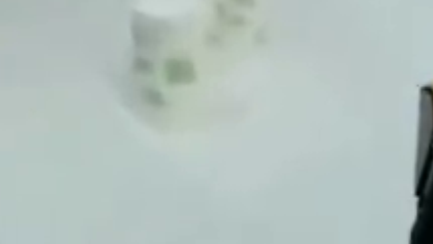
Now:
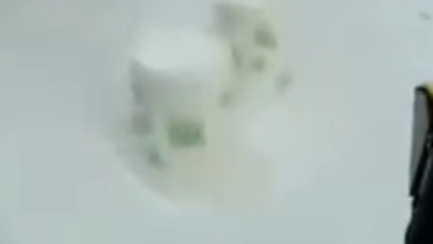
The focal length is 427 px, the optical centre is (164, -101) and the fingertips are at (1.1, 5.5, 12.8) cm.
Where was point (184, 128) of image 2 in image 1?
[177, 100]
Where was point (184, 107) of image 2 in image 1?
[176, 83]
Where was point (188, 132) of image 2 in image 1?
[180, 103]
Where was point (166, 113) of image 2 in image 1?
[159, 88]
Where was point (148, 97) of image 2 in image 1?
[141, 74]
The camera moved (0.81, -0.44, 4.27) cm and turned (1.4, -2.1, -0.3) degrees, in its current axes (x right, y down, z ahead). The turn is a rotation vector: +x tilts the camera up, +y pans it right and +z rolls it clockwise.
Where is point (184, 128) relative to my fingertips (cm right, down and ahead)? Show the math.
In image 1: (177, 100)
Lens distortion: too large to triangulate
Depth by eye ≈ 19.2 cm
Right of the camera ≈ 1.0 cm
Down from the camera ≈ 11.5 cm
From the fingertips = (right, down, depth) - fingertips = (1.0, 11.5, 19.2) - (1.1, 5.5, 12.8) = (-0.1, 6.0, 6.4) cm
Between the fingers? no
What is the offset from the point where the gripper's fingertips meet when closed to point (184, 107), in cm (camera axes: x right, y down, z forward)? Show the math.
In image 1: (176, 83)
Lens distortion: too large to triangulate
Depth by eye ≈ 19.0 cm
Right of the camera ≈ 1.0 cm
Down from the camera ≈ 10.1 cm
From the fingertips = (right, down, depth) - fingertips = (1.0, 10.1, 19.0) - (1.1, 5.5, 12.8) = (-0.1, 4.6, 6.2) cm
Between the fingers? no
